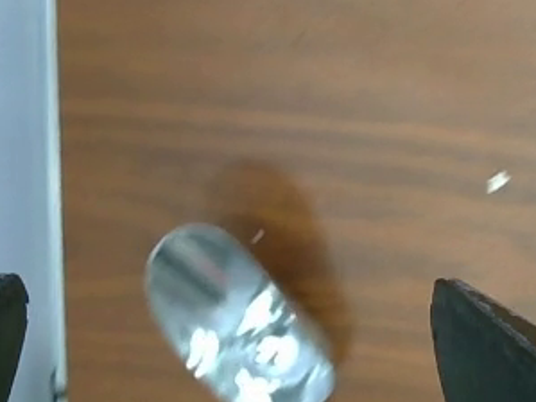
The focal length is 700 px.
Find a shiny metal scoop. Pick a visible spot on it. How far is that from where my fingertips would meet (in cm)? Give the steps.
Where the fingertips would meet: pixel (227, 286), depth ≈ 14.8 cm
Shiny metal scoop: pixel (237, 331), depth ≈ 32.1 cm
Forward = object depth - fingertip depth = 32.1 - 14.8 = 17.3 cm
Right of the fingertips ≈ -0.5 cm
Down from the fingertips ≈ 4.9 cm
Straight-line distance = sqrt(forward^2 + right^2 + down^2) = sqrt(17.3^2 + (-0.5)^2 + 4.9^2) = 18.0 cm
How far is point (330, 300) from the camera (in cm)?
35.4
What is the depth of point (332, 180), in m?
0.34
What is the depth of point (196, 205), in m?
0.36
